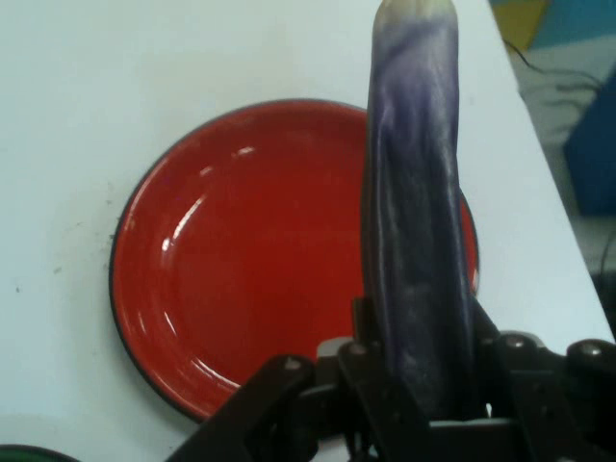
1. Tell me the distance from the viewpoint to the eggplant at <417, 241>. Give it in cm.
Approximately 16.0 cm.
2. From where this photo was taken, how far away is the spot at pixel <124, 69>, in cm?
The spot at pixel <124, 69> sits about 49.1 cm away.
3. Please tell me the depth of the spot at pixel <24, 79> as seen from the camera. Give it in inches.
Roughly 19.3 in from the viewpoint.
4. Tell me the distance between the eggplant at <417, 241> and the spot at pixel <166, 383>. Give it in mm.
That's roughly 249 mm.
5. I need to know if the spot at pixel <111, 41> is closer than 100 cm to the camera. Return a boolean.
true
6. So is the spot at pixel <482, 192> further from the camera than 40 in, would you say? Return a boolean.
false
